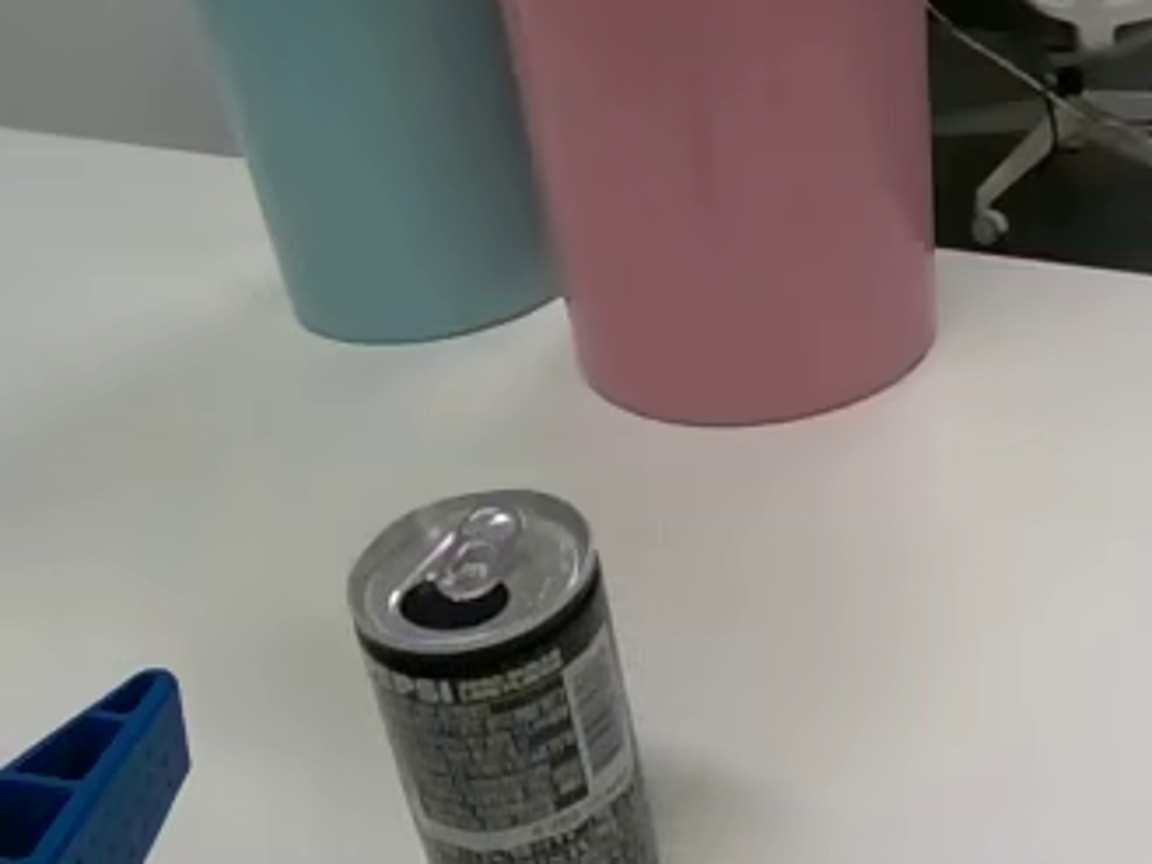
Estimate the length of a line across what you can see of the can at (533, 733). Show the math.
Physical size ~ 4.9 cm
Opposite edges: (400, 771), (626, 707)
Size in the image = sqrt((626 - 400)**2 + (771 - 707)**2) = 235 px
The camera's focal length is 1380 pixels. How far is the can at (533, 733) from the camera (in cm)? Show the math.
Distance = focal length * physical size / size in the image = 1380 * 4.9 / 235 = 28.8 cm
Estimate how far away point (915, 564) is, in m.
0.43
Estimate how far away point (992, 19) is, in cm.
245.4
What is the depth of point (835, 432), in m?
0.50
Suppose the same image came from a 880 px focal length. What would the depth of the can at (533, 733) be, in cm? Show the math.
Distance = focal length * physical size / size in the image = 880 * 4.9 / 235 = 18.3 cm
